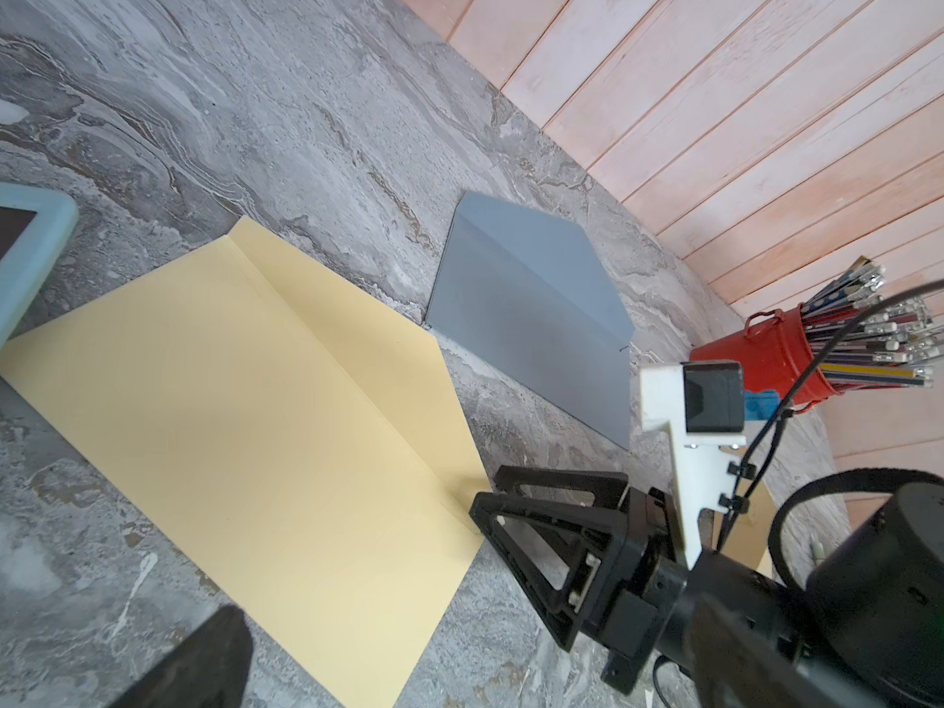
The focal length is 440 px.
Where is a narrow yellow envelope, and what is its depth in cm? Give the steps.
Pixel: (255, 398)
Endpoints: (136, 279), (457, 587)
Size in the image = sqrt((457 - 136)^2 + (587 - 279)^2) = 445 px
True size ≈ 21.6 cm
Distance = focal length * true size / size in the image = 440 * 21.6 / 445 = 21.4 cm
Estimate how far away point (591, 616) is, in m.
0.191
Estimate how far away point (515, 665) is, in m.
0.254
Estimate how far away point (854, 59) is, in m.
0.415
